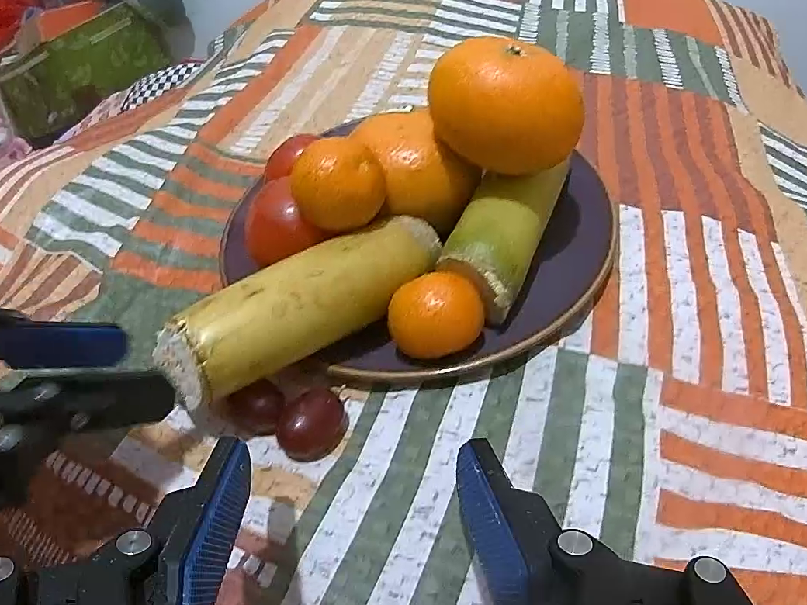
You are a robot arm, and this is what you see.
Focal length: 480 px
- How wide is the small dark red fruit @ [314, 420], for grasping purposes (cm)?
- About 2.5 centimeters
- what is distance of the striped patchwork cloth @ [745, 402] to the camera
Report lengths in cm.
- About 13.7 centimeters
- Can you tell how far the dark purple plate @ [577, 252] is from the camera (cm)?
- About 18.5 centimeters
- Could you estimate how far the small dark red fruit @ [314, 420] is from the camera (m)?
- About 0.159 meters
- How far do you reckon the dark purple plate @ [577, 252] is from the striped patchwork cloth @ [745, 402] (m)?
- About 0.096 meters
